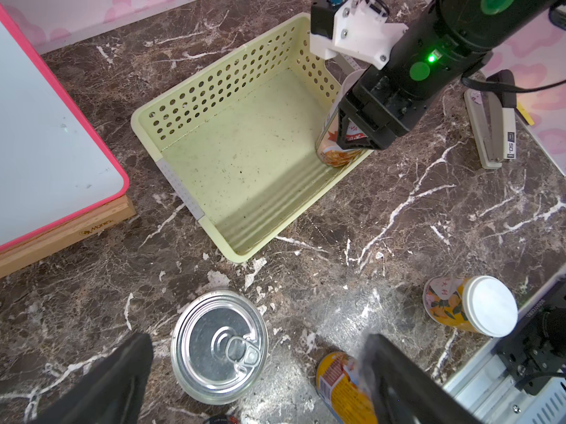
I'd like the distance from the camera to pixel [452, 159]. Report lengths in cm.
Estimated at 45.5 centimetres.
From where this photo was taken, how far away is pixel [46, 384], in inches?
Approximately 9.8 inches.
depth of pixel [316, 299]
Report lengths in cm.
It's roughly 34.4 centimetres from the lens.
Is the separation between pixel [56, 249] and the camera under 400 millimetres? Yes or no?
yes
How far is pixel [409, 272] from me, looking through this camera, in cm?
About 38.7 centimetres.
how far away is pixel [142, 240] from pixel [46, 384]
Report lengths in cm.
Around 18.4 centimetres, point to point.
